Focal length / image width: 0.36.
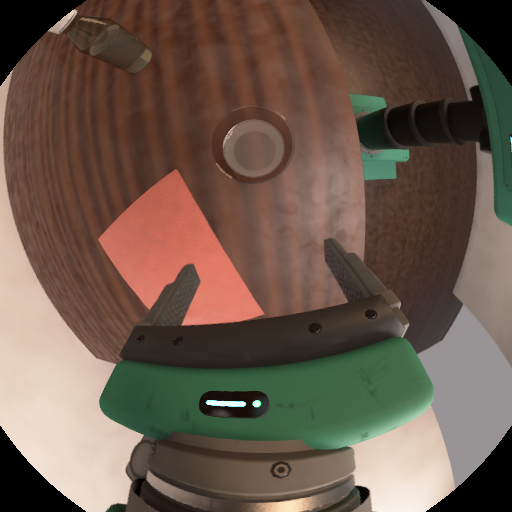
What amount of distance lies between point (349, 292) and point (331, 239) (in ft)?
0.170

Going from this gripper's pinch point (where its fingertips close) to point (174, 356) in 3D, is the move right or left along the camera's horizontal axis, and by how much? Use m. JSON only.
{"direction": "left", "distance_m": 0.031}

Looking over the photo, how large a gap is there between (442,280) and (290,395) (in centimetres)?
224.9

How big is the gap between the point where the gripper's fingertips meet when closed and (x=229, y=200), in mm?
137

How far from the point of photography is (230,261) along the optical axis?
0.298 meters

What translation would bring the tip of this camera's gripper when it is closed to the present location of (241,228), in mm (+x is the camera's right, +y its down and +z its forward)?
(-24, -46, 120)

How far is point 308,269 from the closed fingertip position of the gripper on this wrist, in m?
0.173

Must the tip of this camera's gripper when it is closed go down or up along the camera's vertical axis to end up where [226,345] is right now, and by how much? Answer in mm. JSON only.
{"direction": "down", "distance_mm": 25}

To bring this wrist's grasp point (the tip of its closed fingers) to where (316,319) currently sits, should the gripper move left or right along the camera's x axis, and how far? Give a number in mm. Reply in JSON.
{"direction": "right", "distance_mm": 19}

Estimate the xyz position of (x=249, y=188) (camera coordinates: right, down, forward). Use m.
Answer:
(-0.009, -0.094, 0.245)

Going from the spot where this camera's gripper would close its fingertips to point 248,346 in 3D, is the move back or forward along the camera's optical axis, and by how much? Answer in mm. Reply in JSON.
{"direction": "back", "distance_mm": 98}

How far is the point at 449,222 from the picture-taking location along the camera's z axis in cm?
93.1

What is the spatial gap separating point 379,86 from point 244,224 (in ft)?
4.149

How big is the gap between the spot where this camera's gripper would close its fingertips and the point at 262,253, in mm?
138

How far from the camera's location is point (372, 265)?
3.725ft

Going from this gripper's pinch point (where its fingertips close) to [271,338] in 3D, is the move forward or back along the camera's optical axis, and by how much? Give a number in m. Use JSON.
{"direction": "back", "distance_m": 0.097}

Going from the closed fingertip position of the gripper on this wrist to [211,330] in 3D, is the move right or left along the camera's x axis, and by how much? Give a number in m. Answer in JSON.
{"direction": "left", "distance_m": 0.019}

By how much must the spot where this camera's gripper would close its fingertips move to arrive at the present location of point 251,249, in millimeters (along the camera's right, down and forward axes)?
(-9, -15, 135)

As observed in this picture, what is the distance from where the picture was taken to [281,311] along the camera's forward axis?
0.347 m

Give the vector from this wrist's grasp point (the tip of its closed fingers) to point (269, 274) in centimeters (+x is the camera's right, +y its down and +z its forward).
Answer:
(2.1, 2.6, 15.5)
